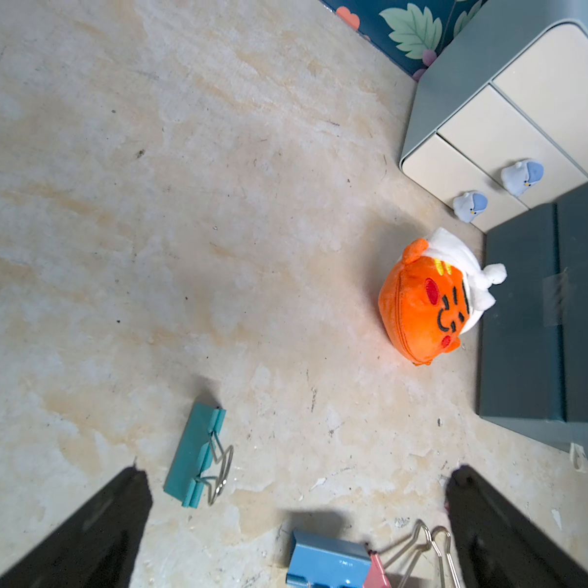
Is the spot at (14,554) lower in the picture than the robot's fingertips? yes
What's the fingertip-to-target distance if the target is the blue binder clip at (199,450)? 123 millimetres
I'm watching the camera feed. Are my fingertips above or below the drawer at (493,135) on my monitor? below
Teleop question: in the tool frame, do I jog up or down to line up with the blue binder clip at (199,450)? down
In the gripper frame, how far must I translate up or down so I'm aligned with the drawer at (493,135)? 75 millimetres up
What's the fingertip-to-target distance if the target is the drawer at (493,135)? 321 millimetres
